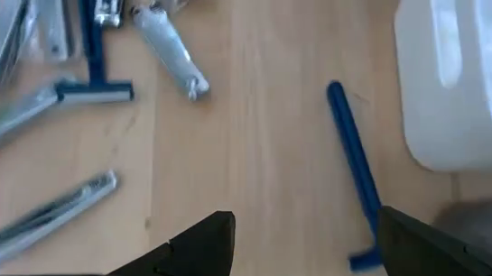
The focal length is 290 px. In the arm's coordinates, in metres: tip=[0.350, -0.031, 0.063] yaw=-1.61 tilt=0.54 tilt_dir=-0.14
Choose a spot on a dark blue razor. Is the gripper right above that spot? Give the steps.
Dark blue razor: at (359, 170)
Going straight down, the gripper lands at: (287, 218)
Gap right in the image ≈ 0.043 m
Gap up in the image ≈ 0.029 m
Image right, in the arm's axes = (cos(yaw), sin(yaw)) = (cos(-1.61), sin(-1.61)) = (-0.039, -0.999)
Image up, in the arm's axes = (-sin(yaw), cos(yaw)) = (0.999, -0.039)
Move = gap right × image right + gap up × image up = 0.043 × (-0.039, -0.999) + 0.029 × (0.999, -0.039) = (0.027, -0.044) m
New position = tip + move = (0.350, -0.031) + (0.027, -0.044) = (0.377, -0.075) m
Distance to move = √(0.027² + (-0.044)²) = 0.052 m
Lined up (within 0.02 m)? 0.052 ≥ 0.02, so no
